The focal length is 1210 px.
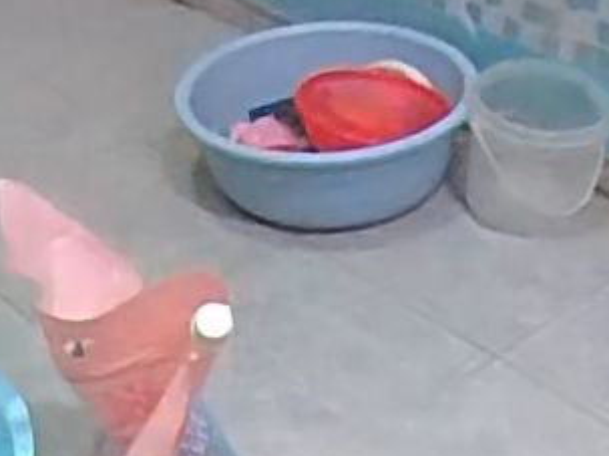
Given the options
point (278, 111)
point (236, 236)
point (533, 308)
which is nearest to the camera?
point (533, 308)

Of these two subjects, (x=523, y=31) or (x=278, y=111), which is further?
(x=278, y=111)

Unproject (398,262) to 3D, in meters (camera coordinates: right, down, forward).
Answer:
(0.105, 0.038, 1.339)

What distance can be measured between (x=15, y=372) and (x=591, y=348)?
585 mm

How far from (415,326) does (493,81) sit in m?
0.33

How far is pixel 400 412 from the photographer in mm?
1125

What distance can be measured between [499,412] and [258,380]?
0.754 ft

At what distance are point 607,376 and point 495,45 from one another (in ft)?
1.50

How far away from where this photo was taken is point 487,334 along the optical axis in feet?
4.01

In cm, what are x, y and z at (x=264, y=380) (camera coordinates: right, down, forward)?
(-3.8, 14.5, 114.2)

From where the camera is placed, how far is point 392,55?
1.59 meters

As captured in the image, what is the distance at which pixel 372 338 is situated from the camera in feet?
3.96

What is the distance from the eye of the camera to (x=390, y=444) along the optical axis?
3.572ft

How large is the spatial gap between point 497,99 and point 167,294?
0.69 meters

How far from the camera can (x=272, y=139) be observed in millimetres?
1511

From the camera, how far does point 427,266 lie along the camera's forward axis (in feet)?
4.33

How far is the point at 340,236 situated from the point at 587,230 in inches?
11.05

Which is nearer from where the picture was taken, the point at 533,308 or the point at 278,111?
the point at 533,308

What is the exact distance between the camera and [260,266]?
1352 mm

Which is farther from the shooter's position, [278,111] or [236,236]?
[278,111]

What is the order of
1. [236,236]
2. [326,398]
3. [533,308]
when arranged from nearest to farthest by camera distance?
[326,398], [533,308], [236,236]

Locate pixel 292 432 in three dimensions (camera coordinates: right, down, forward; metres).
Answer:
(-0.011, 0.186, 1.094)

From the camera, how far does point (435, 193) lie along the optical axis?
140.3 cm
